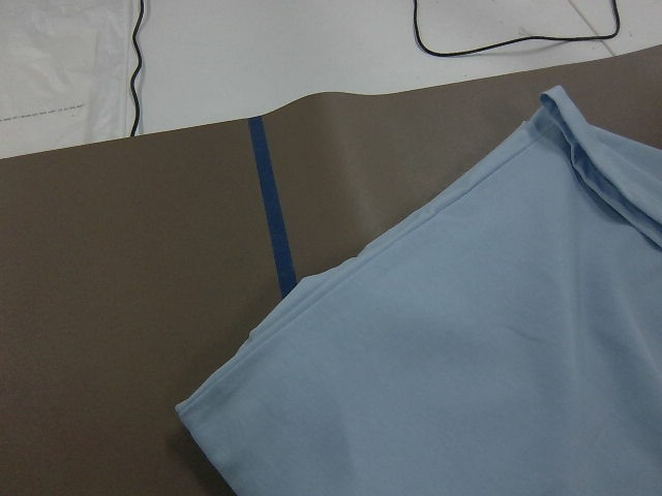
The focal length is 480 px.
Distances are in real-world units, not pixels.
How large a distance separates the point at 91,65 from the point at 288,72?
220 mm

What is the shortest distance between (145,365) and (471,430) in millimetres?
170

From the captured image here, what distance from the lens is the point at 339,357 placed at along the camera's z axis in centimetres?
25.1

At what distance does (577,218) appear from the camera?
30.1cm

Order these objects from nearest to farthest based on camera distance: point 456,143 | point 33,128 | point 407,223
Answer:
point 407,223 → point 456,143 → point 33,128

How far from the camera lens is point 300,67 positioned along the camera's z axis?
0.54 meters

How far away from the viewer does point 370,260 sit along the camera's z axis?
0.28 metres

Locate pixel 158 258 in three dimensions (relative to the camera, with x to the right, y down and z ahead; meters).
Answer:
(-0.104, 0.005, 0.288)

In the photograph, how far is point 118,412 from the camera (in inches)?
9.57

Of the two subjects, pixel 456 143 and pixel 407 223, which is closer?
pixel 407 223

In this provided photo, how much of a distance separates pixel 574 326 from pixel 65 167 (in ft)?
1.09

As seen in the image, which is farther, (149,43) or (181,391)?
(149,43)

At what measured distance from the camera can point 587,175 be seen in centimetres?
30.6

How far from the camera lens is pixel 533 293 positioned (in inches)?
10.73

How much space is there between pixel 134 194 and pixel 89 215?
30 millimetres

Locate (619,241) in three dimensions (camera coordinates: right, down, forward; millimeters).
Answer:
(174, -6, 291)

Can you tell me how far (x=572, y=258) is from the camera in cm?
28.5

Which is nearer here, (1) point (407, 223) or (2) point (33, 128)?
(1) point (407, 223)

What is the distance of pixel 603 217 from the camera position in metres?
0.30

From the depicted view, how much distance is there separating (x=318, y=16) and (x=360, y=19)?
0.05m

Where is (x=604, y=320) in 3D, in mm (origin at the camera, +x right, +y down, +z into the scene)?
(150, 38, 264)

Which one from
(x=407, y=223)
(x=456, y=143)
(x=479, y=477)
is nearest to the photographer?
(x=479, y=477)

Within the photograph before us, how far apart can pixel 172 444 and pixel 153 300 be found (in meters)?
0.08
